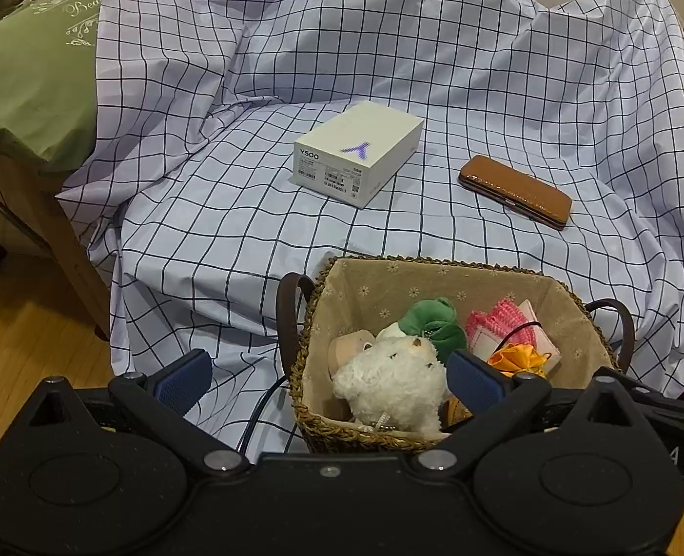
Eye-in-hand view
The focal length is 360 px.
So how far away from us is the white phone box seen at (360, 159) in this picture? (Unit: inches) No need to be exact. 14
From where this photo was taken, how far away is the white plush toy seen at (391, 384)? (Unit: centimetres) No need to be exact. 18
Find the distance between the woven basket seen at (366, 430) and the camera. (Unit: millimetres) 176
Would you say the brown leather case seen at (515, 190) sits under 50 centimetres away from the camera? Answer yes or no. Yes
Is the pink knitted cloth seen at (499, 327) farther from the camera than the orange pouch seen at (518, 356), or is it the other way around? pink knitted cloth
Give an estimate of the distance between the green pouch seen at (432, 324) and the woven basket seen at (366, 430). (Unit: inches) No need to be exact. 5
